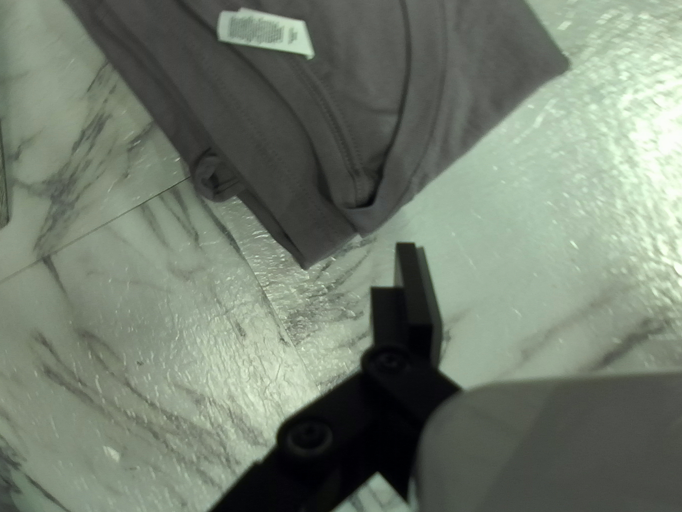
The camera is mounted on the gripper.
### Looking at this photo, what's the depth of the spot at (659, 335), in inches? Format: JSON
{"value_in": 13.2}

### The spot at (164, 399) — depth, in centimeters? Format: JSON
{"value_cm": 38.5}

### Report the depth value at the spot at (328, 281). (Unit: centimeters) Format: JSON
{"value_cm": 35.4}

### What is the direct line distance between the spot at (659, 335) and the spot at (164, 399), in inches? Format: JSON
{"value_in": 13.8}

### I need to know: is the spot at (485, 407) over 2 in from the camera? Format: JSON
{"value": true}

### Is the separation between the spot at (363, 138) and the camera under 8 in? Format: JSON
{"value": false}

